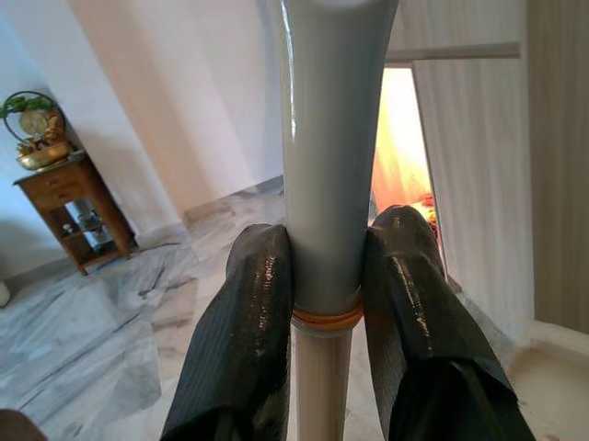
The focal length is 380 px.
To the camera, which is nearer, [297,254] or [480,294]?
[297,254]

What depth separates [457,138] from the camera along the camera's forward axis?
0.823m

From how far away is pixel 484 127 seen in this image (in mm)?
717

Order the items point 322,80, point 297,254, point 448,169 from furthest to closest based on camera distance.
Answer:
point 448,169 → point 297,254 → point 322,80

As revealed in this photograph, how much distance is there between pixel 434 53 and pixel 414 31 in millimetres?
83

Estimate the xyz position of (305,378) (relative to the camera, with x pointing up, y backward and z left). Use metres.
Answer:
(-0.050, -0.118, -0.002)

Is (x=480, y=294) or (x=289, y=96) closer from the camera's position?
(x=289, y=96)

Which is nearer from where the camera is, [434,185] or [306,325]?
[306,325]

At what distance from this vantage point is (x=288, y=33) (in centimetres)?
6.9

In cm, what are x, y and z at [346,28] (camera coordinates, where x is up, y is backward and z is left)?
(3.4, -6.6, -0.8)

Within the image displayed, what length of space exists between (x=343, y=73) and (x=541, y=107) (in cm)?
63.8

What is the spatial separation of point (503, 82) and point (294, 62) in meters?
0.667

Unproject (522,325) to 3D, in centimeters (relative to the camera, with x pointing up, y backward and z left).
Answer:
(-23.4, -82.6, -49.4)

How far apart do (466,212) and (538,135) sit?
32.6 cm

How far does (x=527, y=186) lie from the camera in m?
0.643

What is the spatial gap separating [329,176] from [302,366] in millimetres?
65

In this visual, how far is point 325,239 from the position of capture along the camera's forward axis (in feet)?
0.285

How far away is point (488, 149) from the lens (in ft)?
2.382

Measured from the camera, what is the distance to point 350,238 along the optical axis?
0.291 ft

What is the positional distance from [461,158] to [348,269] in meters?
0.838

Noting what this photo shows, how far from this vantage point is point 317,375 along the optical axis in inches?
4.56

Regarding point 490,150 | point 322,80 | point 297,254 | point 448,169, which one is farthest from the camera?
point 448,169

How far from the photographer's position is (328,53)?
0.223 feet
